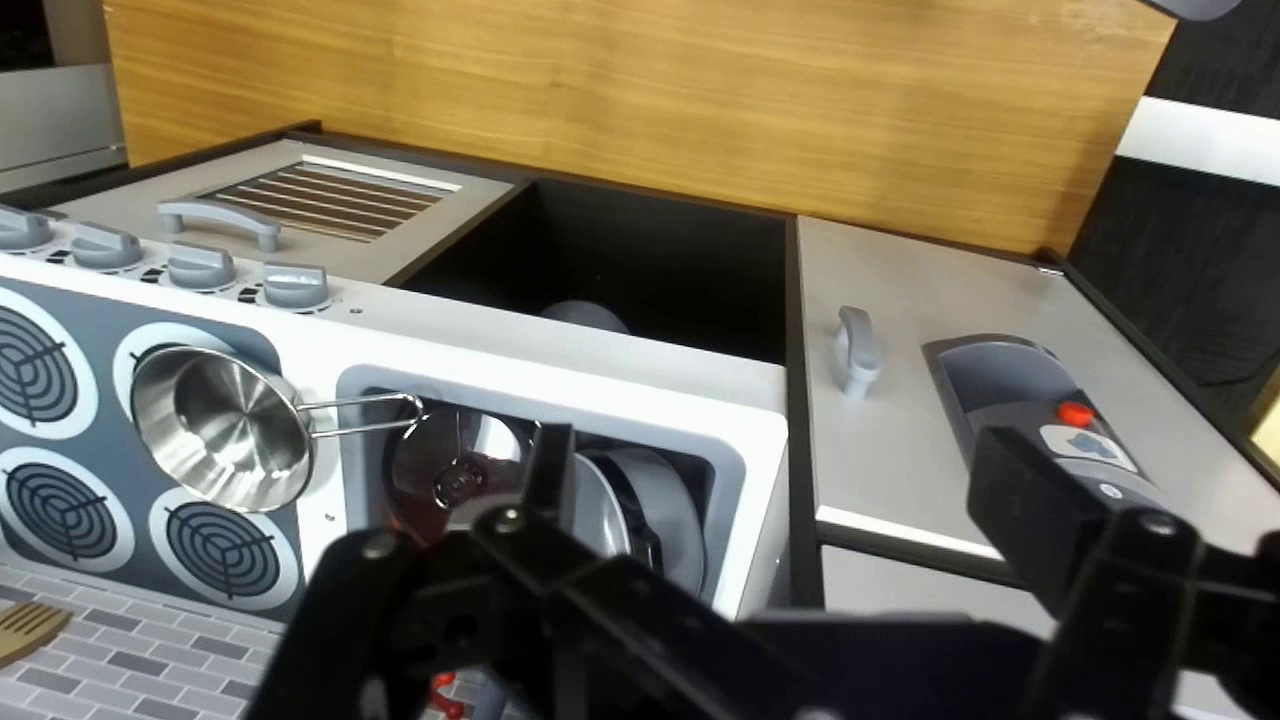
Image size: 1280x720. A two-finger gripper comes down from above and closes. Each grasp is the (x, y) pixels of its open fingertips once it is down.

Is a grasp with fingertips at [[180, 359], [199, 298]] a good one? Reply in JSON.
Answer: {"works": false, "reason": "off_balance"}

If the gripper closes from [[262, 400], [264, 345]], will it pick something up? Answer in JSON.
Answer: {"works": true}

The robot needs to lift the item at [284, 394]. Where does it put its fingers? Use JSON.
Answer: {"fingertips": [[260, 406], [281, 349]]}

